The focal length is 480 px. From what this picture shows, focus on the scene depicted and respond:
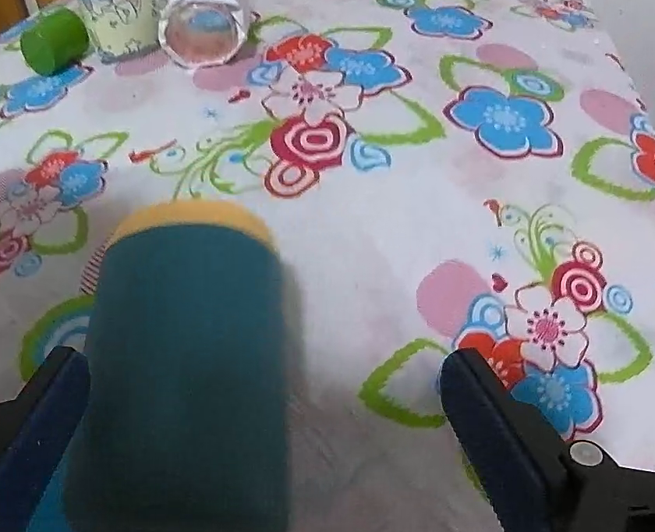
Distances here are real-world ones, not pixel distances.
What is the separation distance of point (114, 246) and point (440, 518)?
14.3 cm

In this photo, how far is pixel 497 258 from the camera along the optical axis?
21.3 cm

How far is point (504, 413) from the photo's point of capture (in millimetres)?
88

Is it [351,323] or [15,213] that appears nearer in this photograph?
[351,323]

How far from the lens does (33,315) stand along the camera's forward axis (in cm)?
19.1

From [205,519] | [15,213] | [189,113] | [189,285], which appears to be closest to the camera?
[205,519]

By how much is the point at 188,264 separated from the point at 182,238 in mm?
11

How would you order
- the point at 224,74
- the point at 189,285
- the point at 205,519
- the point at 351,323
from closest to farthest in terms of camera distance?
the point at 205,519
the point at 189,285
the point at 351,323
the point at 224,74

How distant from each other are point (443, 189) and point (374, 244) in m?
0.055

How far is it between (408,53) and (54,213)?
0.284 m

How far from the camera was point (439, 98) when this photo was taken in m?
0.304

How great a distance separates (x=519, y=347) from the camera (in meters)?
0.180

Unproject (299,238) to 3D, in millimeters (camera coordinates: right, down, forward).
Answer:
(-13, -13, 223)

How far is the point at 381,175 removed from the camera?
0.251 m

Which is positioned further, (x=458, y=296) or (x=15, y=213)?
(x=15, y=213)

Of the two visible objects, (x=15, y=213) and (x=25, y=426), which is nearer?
(x=25, y=426)

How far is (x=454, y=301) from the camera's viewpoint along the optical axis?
0.198 metres

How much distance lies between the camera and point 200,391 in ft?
0.376

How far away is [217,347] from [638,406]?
166 millimetres

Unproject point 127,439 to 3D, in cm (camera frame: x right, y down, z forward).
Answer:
(-4.7, 4.3, 10.3)

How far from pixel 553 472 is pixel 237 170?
0.732ft

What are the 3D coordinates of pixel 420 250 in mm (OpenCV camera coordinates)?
(43, -6, 217)

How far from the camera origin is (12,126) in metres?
0.302
